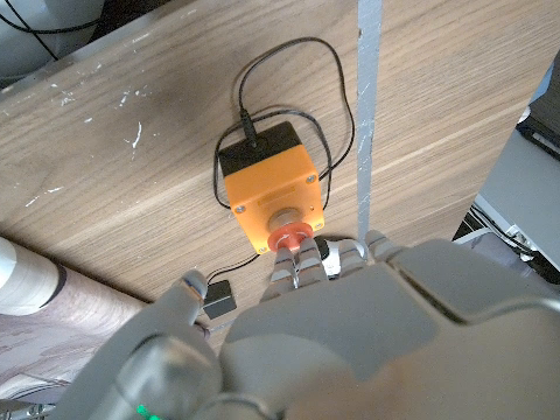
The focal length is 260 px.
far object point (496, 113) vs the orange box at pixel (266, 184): point (496, 113)
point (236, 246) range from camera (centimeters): 34.3
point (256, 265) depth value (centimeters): 39.5
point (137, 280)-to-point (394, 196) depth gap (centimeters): 5.5
